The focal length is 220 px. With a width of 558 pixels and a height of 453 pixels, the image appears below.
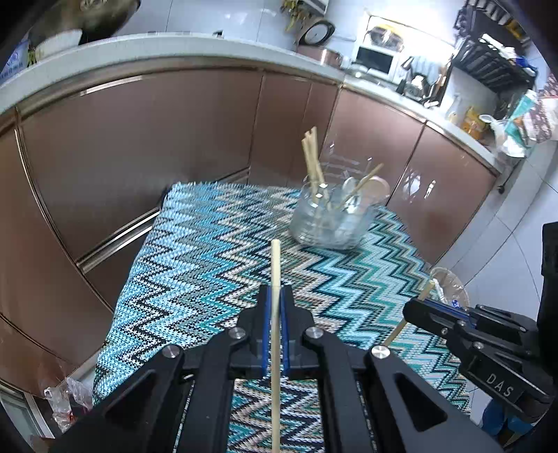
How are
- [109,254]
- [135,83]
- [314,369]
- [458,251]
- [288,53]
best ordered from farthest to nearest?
[458,251]
[288,53]
[109,254]
[135,83]
[314,369]

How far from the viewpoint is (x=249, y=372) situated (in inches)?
2.70

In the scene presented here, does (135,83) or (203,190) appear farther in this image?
(203,190)

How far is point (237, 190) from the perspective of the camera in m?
0.474

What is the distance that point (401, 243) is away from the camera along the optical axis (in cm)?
45.3

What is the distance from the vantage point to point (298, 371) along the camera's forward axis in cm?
6.6

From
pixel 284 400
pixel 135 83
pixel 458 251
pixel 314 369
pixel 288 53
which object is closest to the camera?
pixel 314 369

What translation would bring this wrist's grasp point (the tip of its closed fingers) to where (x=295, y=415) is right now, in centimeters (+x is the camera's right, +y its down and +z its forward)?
(2.4, 18.2, 5.6)

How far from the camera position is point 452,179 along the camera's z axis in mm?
742

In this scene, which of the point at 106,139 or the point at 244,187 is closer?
the point at 106,139

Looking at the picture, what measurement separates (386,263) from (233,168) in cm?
48.4

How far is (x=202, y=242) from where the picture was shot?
357 mm

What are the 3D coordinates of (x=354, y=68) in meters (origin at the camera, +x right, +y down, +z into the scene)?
(0.412, -0.877, 0.822)

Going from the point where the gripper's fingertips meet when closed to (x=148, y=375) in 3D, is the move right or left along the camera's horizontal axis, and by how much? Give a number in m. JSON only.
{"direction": "left", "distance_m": 0.045}

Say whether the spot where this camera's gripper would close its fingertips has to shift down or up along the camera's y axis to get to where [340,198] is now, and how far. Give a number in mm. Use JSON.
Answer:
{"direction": "up", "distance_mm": 97}

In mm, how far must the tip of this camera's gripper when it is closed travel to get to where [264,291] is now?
16

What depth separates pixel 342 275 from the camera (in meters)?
0.358

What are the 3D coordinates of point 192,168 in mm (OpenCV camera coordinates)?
(-202, -161, 474)

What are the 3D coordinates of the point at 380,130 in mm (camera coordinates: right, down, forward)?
(502, -501, 857)

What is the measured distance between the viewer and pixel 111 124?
0.243 meters

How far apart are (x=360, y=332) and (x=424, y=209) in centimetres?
93.7

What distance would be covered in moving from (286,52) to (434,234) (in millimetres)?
1090

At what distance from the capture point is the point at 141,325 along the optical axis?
0.231m

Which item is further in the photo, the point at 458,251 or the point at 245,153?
the point at 458,251

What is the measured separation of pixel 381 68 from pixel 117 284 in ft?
5.824

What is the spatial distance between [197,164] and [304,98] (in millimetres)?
492
